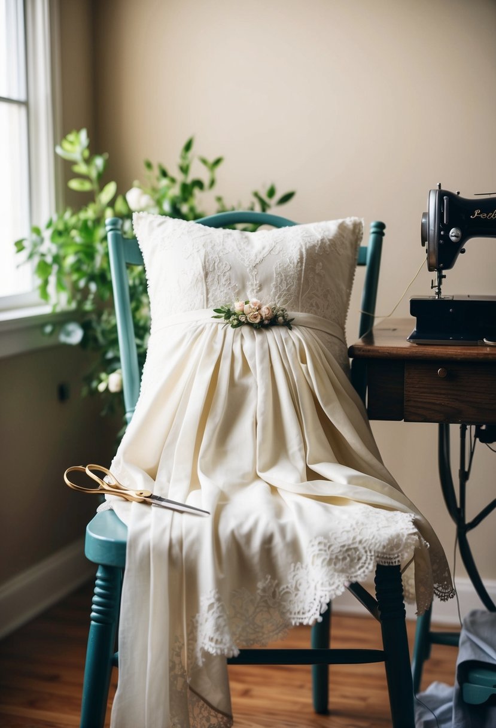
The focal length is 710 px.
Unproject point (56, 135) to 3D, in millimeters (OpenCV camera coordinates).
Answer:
(-563, -673, 2096)

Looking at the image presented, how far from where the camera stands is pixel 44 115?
6.77 ft

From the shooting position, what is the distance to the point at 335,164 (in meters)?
2.04

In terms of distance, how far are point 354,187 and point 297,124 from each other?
0.81 ft

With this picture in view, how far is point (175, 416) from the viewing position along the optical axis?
4.26ft

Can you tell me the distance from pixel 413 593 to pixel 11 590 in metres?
1.19

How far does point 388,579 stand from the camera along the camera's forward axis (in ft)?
3.61

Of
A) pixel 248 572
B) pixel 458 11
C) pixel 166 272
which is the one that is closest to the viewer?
pixel 248 572

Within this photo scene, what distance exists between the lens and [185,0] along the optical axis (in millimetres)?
2105

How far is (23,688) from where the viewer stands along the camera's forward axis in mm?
1714

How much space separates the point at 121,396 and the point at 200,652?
1.19 m

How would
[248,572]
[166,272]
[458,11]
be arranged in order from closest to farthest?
1. [248,572]
2. [166,272]
3. [458,11]

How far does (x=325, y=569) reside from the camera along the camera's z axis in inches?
40.3

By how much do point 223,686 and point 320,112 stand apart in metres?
1.56

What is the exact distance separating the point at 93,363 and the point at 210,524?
1.37m

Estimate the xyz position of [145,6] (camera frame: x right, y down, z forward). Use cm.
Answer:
(-31, -108, 215)

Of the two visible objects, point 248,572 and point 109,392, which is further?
point 109,392

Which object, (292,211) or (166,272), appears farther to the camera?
(292,211)

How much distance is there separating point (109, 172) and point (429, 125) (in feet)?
3.28

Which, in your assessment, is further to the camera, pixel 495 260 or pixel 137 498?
pixel 495 260

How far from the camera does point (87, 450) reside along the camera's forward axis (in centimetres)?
233

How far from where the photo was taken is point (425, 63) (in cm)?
194

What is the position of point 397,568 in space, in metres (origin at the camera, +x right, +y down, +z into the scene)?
(0.23, 0.32, 1.10)
